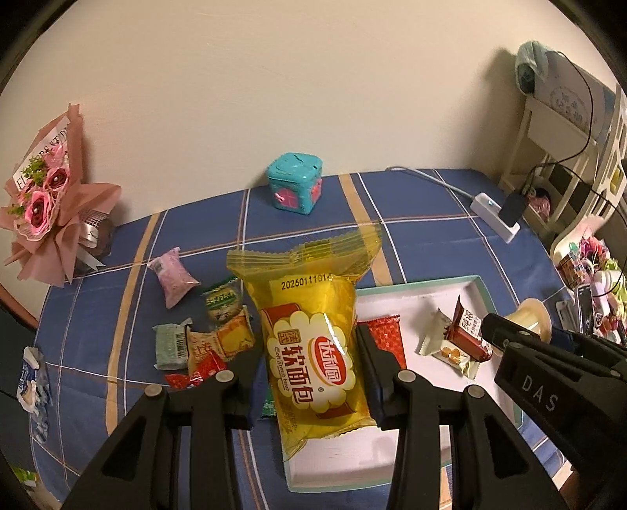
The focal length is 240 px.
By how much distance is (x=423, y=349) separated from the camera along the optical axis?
10.54 inches

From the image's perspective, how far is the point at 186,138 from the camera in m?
0.365

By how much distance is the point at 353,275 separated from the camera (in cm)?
10.7

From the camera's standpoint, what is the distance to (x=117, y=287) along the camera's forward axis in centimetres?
35.6

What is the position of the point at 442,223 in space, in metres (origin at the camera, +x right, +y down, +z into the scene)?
(0.241, -0.085, 0.395)

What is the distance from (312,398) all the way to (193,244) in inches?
15.30

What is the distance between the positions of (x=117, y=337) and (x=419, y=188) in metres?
0.645

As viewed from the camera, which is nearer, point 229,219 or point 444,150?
point 229,219

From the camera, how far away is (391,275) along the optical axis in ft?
1.114

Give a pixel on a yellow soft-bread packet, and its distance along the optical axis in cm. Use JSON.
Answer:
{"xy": [314, 337], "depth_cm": 8.9}

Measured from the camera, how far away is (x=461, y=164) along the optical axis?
1.636 ft

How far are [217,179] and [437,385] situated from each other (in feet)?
1.723

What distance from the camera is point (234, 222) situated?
0.423 meters

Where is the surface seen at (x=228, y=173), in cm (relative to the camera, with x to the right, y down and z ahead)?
(-17.2, -19.8, 44.7)

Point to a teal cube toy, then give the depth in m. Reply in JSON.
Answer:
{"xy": [296, 188], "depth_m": 0.375}

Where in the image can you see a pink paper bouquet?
(47, 204)

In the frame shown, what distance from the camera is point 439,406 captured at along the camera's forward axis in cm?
6.4

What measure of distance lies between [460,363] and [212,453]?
0.958 feet

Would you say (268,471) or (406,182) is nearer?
(268,471)

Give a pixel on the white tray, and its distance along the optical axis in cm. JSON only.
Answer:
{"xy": [423, 290], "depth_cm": 31.1}
